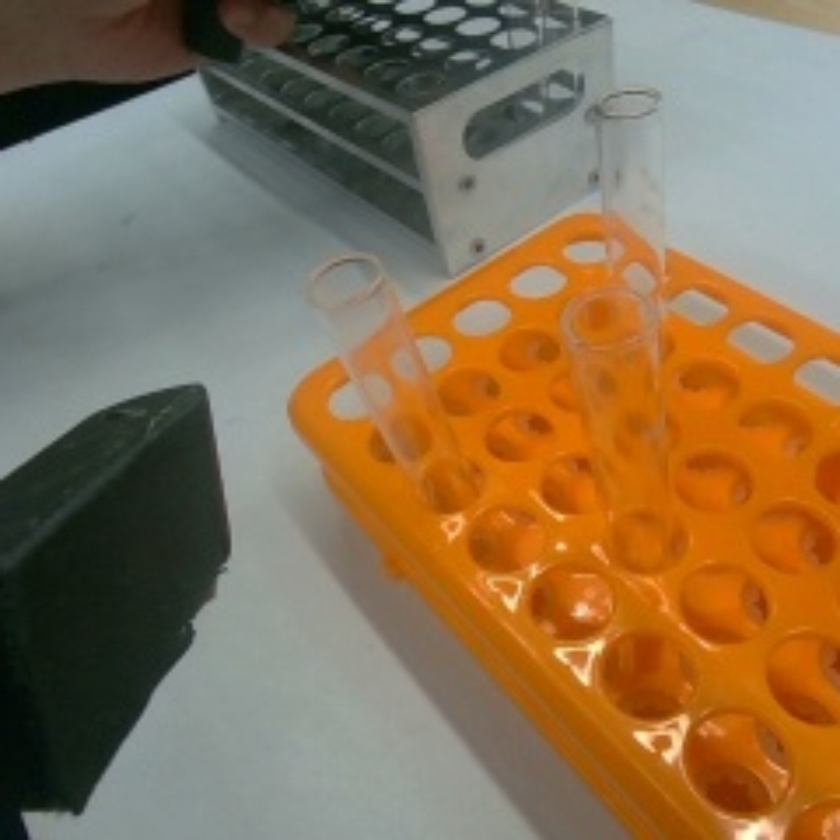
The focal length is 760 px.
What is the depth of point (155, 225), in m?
0.388
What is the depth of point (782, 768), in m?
0.136
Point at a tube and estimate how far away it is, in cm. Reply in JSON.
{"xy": [351, 292], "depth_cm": 13.6}
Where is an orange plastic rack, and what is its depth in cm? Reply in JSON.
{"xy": [778, 691], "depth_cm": 14.6}
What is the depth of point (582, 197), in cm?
35.2
